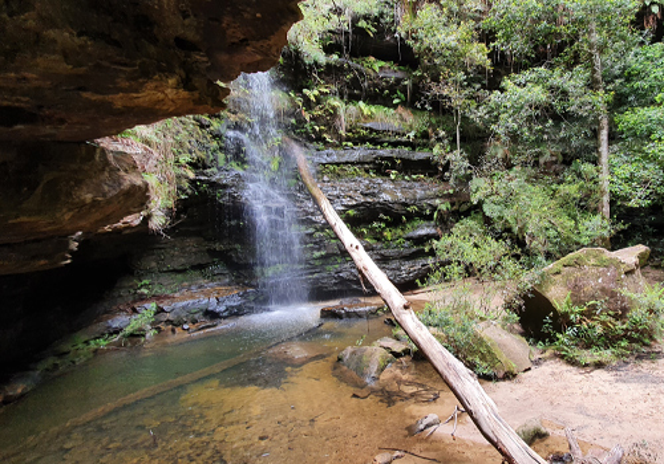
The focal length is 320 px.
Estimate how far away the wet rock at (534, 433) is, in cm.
329.9
